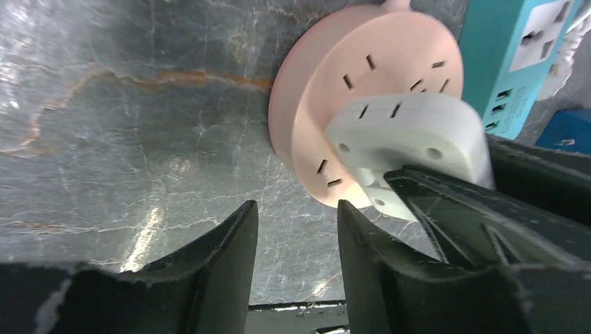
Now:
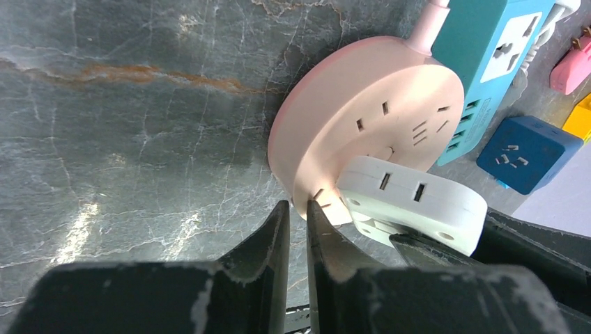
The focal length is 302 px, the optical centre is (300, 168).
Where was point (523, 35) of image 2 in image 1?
[555, 22]
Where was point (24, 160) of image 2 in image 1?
[117, 146]
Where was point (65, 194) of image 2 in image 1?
[143, 175]
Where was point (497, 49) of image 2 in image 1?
[525, 37]
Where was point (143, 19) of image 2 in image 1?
[200, 35]
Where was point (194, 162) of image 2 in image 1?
[240, 151]
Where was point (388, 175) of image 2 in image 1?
moved
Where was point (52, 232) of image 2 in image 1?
[133, 206]
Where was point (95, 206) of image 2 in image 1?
[164, 186]
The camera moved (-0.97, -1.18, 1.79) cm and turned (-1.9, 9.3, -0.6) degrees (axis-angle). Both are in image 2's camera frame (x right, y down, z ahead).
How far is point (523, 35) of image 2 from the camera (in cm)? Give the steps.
Match in image 1: (555, 22)
Lens distortion: small
Corrected for the turn = (555, 22) rotated by (1.9, -9.3, 0.6) degrees = (485, 29)
Shift in x = 485 - 523 = -38 px
Pixels from centre = 485 - 300 = 185 px
Depth = (focal length · move right - pixels from centre · move ahead) / shift = (302 · (-0.97) - 185 · 1.79) / (-38) = (-292.94 - 331.15) / (-38) = -624.09 / (-38) = 16.4 cm
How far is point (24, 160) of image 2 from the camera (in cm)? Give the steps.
Match in image 1: (117, 146)
Lens distortion: small
Corrected for the turn = (117, 146) rotated by (1.9, -9.3, 0.6) degrees = (41, 130)
Shift in y = 130 - 160 = -30 px
Pixels from centre = 130 - 168 = -38 px
Depth = (focal length · move down - pixels from centre · move ahead) / shift = (302 · (-1.18) - (-38) · 1.79) / (-30) = (-356.36 - (-68.02)) / (-30) = -288.34 / (-30) = 9.6 cm
